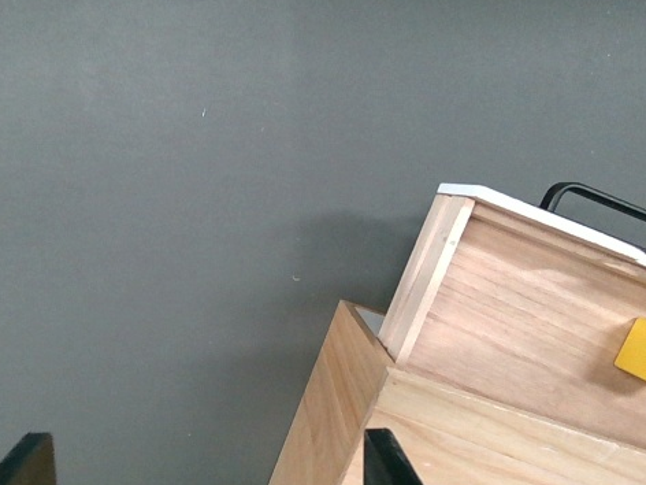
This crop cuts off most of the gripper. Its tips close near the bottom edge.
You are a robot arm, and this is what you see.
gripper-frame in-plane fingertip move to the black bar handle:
10.6 inches to the right / 4.0 inches up
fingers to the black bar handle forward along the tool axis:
10.6 inches
